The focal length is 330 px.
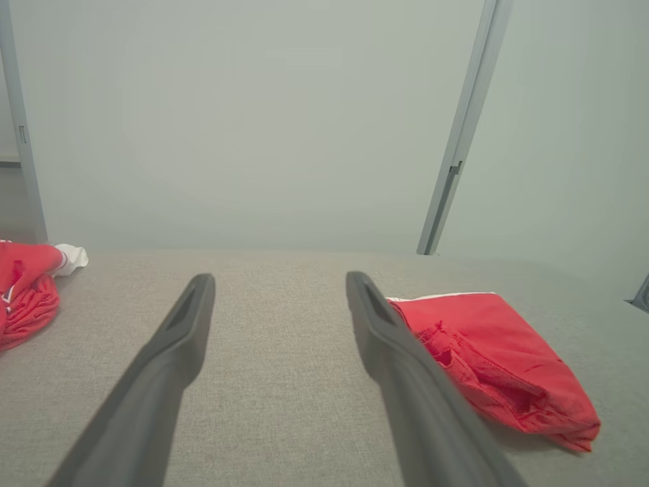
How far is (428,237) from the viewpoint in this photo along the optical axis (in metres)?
0.960

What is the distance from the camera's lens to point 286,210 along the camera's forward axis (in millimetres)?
816

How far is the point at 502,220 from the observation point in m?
0.996

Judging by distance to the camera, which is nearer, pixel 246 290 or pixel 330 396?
pixel 330 396

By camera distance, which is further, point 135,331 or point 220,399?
point 135,331

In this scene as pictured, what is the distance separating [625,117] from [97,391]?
1.301 meters

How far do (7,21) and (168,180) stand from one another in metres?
0.394

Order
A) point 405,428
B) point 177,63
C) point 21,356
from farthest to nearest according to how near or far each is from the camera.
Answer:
point 177,63 → point 21,356 → point 405,428

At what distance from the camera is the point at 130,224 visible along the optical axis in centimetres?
72.7

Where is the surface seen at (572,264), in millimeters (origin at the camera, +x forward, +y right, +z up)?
(1134, 790, -70)

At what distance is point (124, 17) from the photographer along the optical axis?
1.897 ft

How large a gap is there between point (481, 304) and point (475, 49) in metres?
0.680

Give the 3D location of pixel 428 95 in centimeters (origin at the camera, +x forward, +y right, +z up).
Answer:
(79.8, 23.5, 33.7)

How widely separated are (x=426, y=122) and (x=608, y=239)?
782mm

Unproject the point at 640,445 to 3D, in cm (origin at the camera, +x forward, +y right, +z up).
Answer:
(28.5, 26.7, -17.0)

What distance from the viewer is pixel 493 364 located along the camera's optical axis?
257mm

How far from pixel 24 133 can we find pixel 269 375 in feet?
2.391

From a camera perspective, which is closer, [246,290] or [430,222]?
[246,290]

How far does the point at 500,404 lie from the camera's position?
0.820 feet

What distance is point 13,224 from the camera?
1337 millimetres

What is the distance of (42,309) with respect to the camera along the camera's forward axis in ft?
0.887

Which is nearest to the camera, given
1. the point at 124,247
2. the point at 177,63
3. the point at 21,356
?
the point at 21,356

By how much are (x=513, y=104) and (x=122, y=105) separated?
0.890 m
